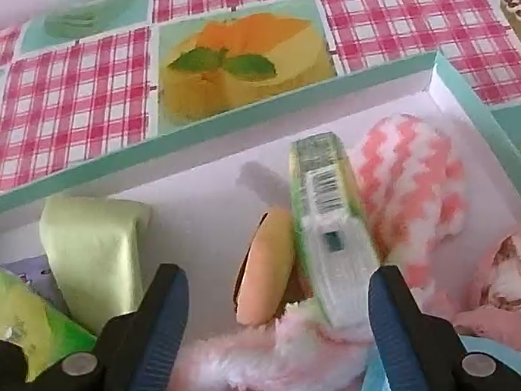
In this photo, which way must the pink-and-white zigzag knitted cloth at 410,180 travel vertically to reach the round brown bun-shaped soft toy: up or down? down
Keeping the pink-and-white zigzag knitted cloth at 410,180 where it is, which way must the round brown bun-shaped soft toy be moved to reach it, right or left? right
